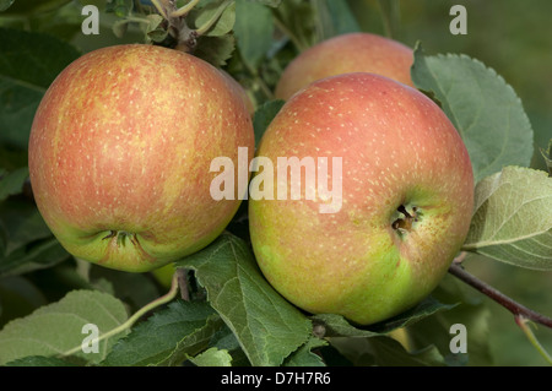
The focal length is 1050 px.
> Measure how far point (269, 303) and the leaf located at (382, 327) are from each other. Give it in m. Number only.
0.041
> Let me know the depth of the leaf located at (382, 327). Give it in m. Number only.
0.342
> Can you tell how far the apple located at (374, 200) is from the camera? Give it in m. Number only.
0.318
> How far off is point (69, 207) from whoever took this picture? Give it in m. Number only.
0.315
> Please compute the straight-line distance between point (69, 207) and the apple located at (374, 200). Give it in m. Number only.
0.092
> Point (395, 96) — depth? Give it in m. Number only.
0.332
